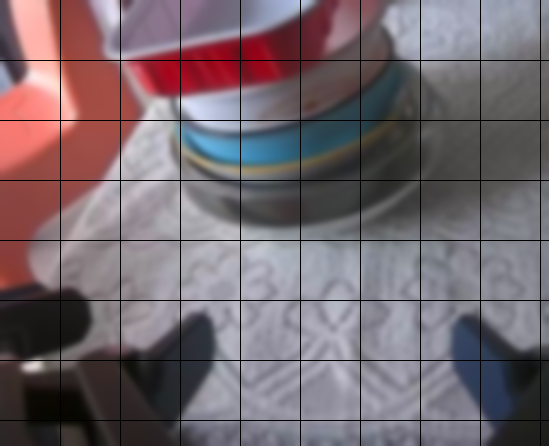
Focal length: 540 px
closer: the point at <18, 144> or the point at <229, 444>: the point at <229, 444>
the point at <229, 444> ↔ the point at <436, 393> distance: 10.8 cm
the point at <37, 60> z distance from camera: 90.8 cm
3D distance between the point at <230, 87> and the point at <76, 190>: 62.7 cm
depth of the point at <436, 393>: 25.4 cm
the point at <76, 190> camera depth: 80.9 cm
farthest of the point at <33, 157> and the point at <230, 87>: the point at <33, 157>
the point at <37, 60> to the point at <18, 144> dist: 20.4 cm
